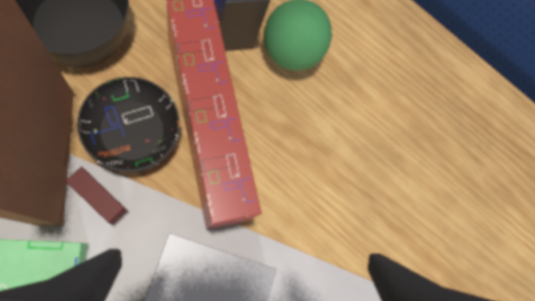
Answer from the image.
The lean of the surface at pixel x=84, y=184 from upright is 90°.
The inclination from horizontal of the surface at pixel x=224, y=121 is 0°.
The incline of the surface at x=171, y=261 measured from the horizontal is 0°.
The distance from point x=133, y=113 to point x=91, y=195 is 0.088 m.
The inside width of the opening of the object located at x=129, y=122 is 0.084 m.
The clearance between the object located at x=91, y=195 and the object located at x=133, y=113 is 0.011 m.
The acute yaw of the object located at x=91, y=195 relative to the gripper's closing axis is 42°.
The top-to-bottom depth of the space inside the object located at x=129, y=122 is 0.022 m.
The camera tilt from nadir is 19°.
